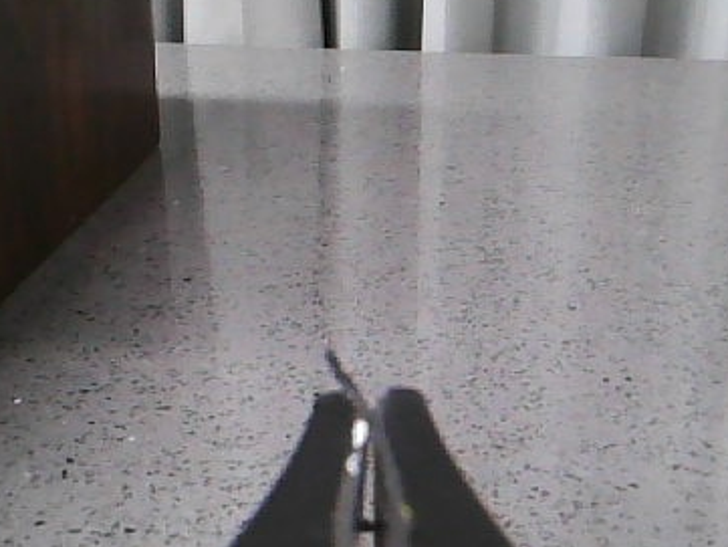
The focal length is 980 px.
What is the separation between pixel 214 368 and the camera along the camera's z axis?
12.90 inches

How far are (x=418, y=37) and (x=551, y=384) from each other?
1.617 feet

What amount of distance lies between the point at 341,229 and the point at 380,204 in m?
0.033

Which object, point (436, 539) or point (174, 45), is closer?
point (436, 539)

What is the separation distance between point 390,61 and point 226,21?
14.0 centimetres

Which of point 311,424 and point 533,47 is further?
point 533,47

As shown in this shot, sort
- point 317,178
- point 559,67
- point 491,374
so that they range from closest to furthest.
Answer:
point 491,374 < point 317,178 < point 559,67

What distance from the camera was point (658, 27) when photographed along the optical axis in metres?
0.742

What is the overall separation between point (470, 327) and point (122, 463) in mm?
130

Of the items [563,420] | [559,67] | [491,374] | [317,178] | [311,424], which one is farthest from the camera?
[559,67]

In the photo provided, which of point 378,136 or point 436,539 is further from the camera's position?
point 378,136

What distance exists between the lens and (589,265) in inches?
15.63

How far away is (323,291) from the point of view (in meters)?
0.378

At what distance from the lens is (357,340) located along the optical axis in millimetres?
345

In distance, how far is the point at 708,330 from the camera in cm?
34.8

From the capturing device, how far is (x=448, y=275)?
1.281 feet

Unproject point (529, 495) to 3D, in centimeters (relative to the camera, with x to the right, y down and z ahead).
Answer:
(4.4, 5.9, 26.9)

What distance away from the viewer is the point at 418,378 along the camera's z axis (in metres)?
0.322

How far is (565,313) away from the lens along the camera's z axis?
36.0cm

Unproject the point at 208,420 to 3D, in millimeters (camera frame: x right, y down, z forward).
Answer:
(-46, 44, 301)

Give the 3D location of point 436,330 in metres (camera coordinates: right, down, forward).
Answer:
(0.026, 0.020, 0.350)

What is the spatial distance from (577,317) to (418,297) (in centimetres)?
5.9
